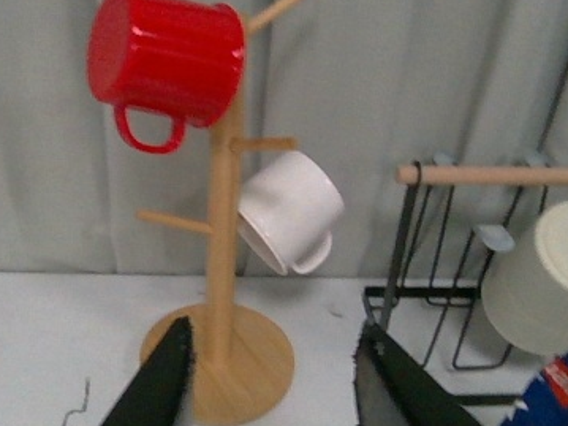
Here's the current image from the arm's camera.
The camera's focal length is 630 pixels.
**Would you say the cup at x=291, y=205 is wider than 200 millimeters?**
Nope

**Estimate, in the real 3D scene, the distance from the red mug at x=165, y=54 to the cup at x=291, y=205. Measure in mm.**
Close to 162 millimeters.

